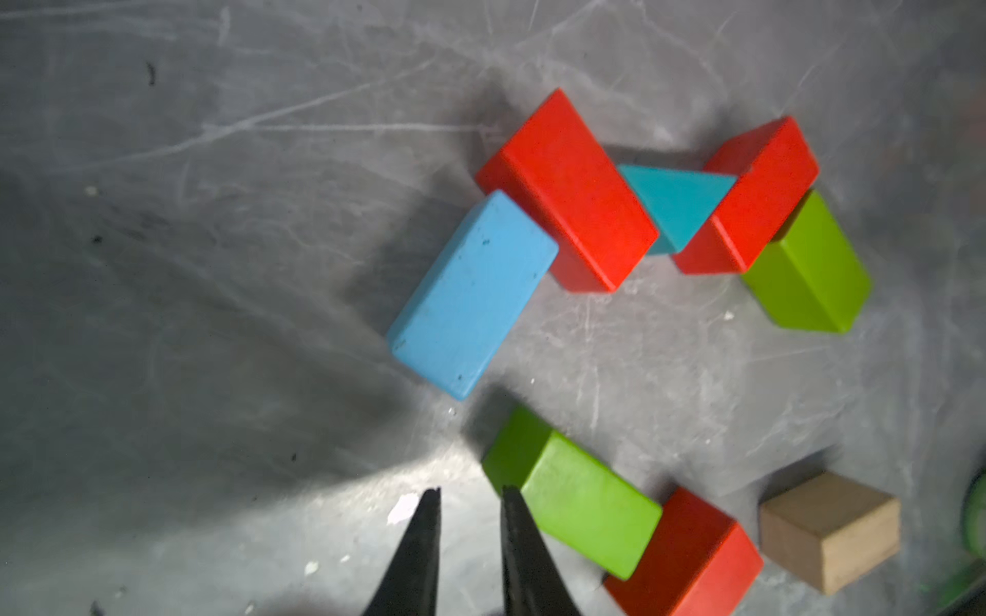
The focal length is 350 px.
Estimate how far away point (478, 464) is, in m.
0.139
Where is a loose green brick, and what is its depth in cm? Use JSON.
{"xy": [572, 501], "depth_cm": 11.9}
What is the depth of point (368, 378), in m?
0.125
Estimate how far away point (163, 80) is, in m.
0.103
